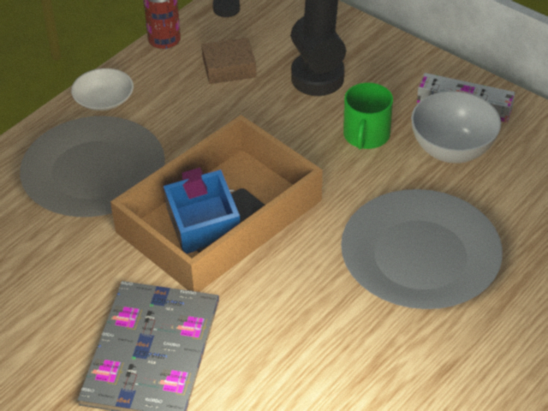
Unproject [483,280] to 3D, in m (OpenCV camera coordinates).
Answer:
(0.338, 0.121, 1.956)

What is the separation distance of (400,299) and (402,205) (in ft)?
0.691

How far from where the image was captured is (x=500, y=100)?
222.7cm

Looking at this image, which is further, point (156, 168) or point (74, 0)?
point (74, 0)

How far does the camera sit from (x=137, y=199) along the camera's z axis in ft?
6.716

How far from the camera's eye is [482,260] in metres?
1.994

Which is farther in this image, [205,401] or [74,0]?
[74,0]

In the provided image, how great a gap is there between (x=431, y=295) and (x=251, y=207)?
0.354 m

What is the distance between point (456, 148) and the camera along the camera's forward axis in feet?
7.187

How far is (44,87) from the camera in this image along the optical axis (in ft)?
11.429

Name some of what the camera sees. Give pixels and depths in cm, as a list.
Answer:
- bin [201,212]: 206.7 cm
- plate [88,164]: 217.6 cm

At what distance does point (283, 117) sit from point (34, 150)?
0.461 m

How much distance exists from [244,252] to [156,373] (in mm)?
277

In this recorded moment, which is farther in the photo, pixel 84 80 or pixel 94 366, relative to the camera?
pixel 84 80

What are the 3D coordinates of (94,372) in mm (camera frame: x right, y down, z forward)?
(-273, 254, 1848)

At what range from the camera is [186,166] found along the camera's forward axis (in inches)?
82.66

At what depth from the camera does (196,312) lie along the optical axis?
6.317 ft

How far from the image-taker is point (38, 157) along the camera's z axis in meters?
2.179
